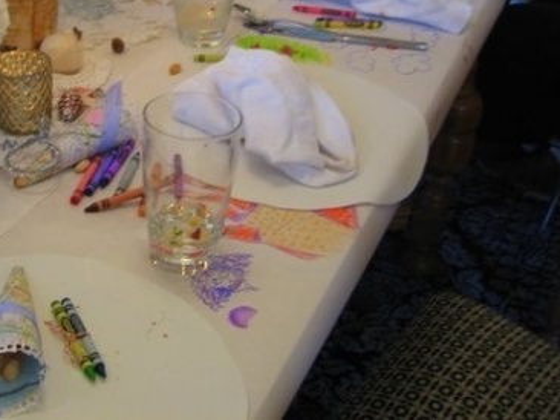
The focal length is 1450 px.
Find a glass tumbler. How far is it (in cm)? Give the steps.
Location: (188, 175)
Edge pixels: (181, 273), (195, 92)
Apparent size = √((195 − 181)² + (273 − 92)²) = 182 px
True size ≈ 15.4 cm
Distance = focal length × true size / apparent size = 1450 × 15.4 / 182 = 122.7 cm
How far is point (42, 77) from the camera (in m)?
1.38
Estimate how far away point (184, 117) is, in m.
1.32
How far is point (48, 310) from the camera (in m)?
1.16
